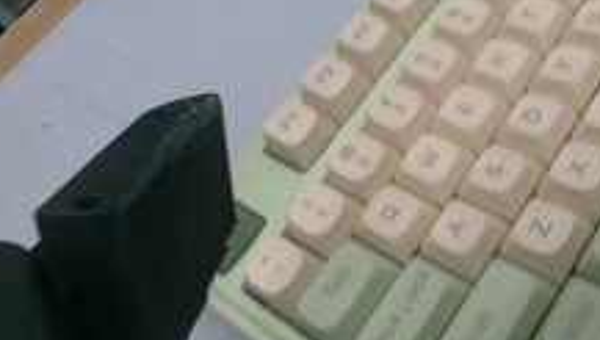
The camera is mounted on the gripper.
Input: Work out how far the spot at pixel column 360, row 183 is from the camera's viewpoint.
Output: roughly 167 millimeters
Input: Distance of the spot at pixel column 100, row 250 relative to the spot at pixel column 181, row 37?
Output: roughly 256 millimeters
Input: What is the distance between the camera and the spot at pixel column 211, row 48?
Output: roughly 301 millimeters
